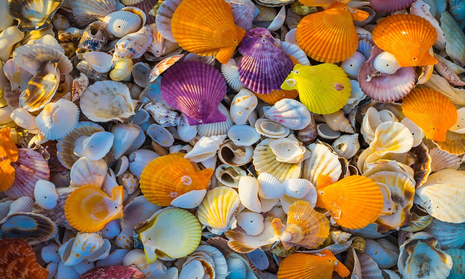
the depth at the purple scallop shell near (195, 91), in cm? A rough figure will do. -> 38
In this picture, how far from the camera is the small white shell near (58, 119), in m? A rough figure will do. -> 0.36
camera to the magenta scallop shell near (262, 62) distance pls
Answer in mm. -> 378
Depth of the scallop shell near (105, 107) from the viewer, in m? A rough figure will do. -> 0.38
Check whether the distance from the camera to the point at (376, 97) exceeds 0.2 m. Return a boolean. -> True
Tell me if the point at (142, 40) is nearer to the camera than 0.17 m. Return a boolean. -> False
